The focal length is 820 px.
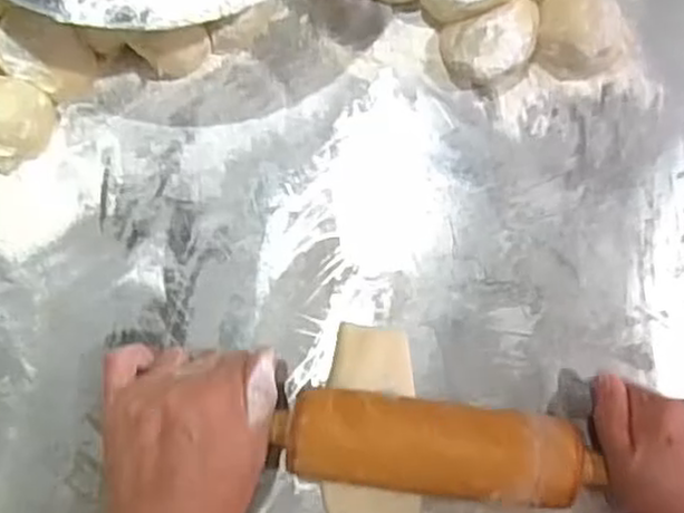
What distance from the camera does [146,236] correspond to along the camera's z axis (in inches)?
21.22

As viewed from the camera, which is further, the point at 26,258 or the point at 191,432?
the point at 26,258

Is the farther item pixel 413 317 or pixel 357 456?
pixel 413 317

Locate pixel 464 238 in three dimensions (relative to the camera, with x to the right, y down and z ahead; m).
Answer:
(0.081, -0.012, 0.531)

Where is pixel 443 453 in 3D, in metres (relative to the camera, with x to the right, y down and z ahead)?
(0.058, 0.111, 0.461)

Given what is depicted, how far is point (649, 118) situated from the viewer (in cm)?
52.9

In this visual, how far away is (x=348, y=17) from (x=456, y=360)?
236mm

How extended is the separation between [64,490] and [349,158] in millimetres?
274

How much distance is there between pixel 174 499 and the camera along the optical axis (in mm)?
444

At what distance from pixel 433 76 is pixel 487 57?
54 millimetres

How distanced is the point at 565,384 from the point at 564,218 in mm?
107

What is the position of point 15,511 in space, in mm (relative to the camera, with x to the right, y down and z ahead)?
(-201, 157, 527)

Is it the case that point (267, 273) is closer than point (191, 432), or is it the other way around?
point (191, 432)

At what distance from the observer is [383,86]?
53.9 centimetres

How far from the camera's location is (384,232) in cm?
53.6

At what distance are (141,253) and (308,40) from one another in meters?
0.18

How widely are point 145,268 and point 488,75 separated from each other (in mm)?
249

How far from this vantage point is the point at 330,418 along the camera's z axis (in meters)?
0.46

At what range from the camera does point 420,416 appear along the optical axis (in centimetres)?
47.2

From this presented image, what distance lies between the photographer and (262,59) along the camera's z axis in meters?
0.54

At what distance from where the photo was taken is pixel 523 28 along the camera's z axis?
19.38 inches
